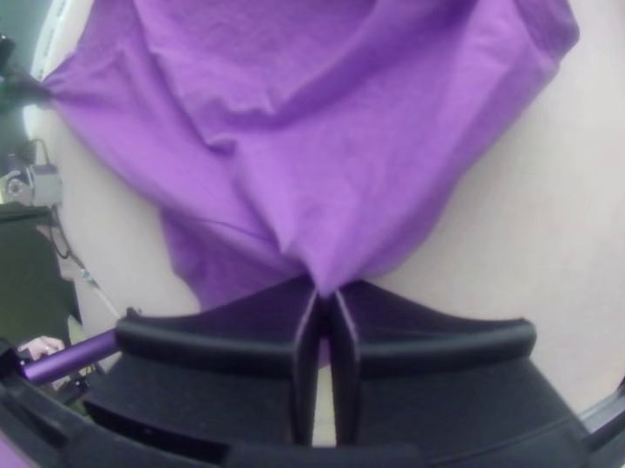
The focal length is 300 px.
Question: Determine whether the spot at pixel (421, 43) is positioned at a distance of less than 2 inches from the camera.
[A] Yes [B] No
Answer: B

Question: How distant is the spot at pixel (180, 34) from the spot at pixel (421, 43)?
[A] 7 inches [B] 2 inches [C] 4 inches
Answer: A

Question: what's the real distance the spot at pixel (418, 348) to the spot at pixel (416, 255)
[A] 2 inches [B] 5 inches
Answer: B

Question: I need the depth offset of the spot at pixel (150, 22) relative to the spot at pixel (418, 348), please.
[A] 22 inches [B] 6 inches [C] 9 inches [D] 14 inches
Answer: B

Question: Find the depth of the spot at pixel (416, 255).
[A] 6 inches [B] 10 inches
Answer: A

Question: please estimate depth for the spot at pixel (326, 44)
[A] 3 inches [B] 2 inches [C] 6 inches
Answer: C

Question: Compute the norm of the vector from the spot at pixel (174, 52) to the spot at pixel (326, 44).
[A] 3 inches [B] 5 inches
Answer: B

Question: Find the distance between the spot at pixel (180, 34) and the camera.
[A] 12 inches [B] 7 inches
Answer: B

